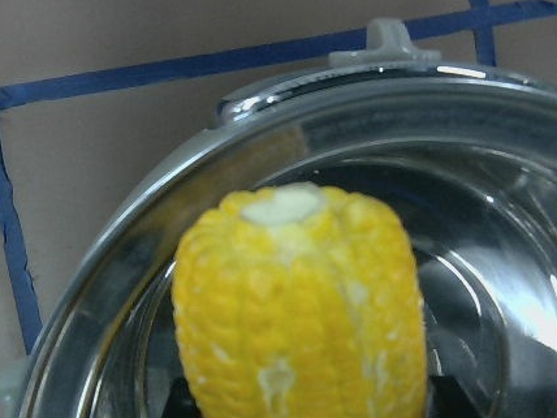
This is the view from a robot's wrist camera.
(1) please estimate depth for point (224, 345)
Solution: 13.6 centimeters
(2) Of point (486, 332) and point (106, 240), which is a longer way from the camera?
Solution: Point (486, 332)
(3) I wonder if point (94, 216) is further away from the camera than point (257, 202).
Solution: Yes
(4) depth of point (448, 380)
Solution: 15.0 centimeters
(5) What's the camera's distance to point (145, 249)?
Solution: 16.6 centimeters
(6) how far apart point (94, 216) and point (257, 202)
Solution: 16.4 centimeters
